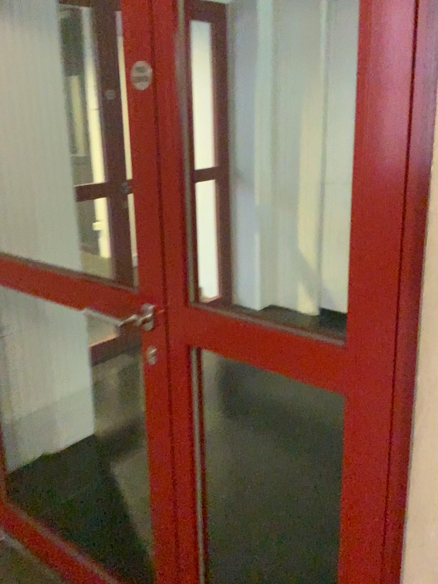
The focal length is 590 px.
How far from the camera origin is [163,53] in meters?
1.15

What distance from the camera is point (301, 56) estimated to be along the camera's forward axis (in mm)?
3867

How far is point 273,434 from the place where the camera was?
2.85 metres

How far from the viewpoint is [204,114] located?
4158 mm

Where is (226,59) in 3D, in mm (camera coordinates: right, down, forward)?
(55, -1628, 4038)

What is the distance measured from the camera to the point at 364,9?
880mm

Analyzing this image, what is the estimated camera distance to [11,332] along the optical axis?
8.15 feet

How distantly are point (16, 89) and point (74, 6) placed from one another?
610mm

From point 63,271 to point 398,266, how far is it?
3.25ft

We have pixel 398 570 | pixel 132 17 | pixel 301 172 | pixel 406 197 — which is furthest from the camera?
pixel 301 172

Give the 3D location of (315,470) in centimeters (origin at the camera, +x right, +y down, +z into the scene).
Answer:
(41, 77, 257)

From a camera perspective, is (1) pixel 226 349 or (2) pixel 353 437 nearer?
(2) pixel 353 437

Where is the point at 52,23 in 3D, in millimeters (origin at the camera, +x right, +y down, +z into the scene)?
(-681, -1099, 2343)

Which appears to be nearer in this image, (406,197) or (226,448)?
(406,197)

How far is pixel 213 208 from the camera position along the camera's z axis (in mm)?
4370

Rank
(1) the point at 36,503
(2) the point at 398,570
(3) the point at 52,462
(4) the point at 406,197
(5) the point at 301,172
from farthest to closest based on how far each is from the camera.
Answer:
(5) the point at 301,172
(3) the point at 52,462
(1) the point at 36,503
(2) the point at 398,570
(4) the point at 406,197

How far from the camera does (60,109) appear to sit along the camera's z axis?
243 cm

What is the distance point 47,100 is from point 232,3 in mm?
2086

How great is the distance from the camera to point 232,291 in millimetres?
4628

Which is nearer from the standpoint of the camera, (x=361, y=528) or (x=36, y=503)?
(x=361, y=528)

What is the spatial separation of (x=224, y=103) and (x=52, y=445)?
260 cm

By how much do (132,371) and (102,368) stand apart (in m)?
0.26

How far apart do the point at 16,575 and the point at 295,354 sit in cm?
149
